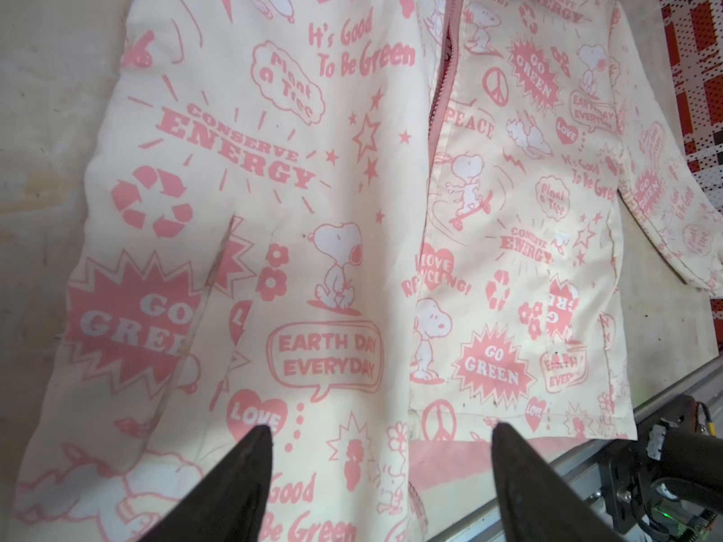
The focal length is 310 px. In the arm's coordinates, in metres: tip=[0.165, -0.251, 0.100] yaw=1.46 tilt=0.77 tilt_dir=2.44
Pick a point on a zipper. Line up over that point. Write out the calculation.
Zipper: pixel (440, 106)
Going straight down, the gripper lands at: (307, 385)
Error right in the picture ≈ 0.092 m
Error up in the picture ≈ 0.183 m
Picture right, in the arm's axes = (cos(yaw), sin(yaw)) = (cos(1.46), sin(1.46)) = (0.111, 0.994)
Picture up, in the arm's axes = (-sin(yaw), cos(yaw)) = (-0.994, 0.111)
Move = error right · picture right + error up · picture up = 0.092 · (0.111, 0.994) + 0.183 · (-0.994, 0.111) = (-0.172, 0.112) m
New position = tip + move = (0.165, -0.251) + (-0.172, 0.112) = (-0.007, -0.139) m
Length of the move = √((-0.172)² + 0.112²) = 0.205 m
Already lined up (within 0.02 m)? 0.205 ≥ 0.02, so no
